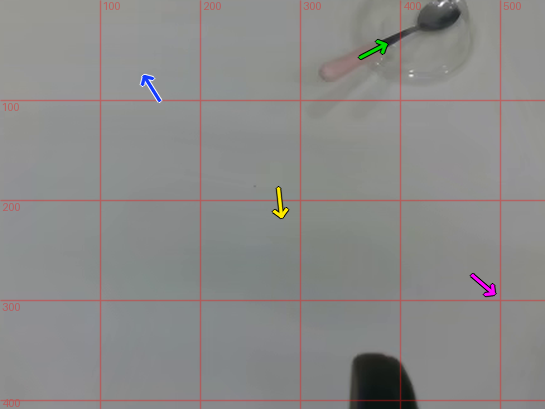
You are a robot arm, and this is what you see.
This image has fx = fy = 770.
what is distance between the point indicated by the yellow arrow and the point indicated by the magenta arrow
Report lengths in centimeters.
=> Around 14.4 cm.
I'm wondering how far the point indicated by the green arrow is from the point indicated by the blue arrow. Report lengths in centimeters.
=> Approximately 17.8 cm.
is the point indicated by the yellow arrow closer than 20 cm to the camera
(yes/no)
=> No.
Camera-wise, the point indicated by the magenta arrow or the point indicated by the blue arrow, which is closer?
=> The point indicated by the magenta arrow, by the look of it.
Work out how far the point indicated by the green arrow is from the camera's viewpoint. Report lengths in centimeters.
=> Looks like 57.7 cm.
